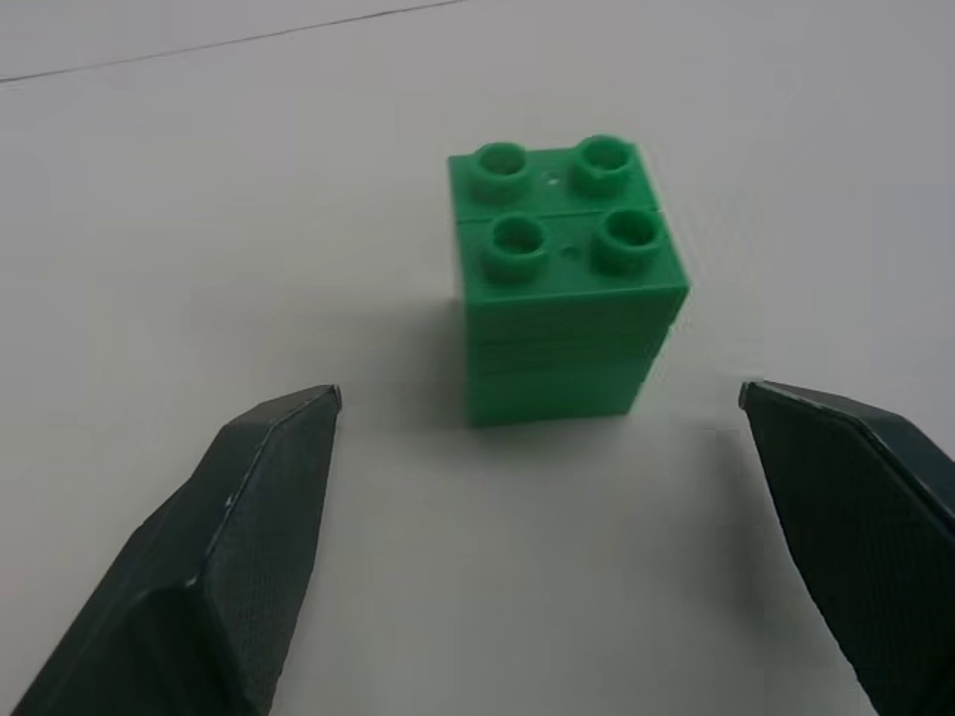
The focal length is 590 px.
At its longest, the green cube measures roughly 5 centimetres.
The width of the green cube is 3 centimetres.
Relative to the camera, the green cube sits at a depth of 8 centimetres.
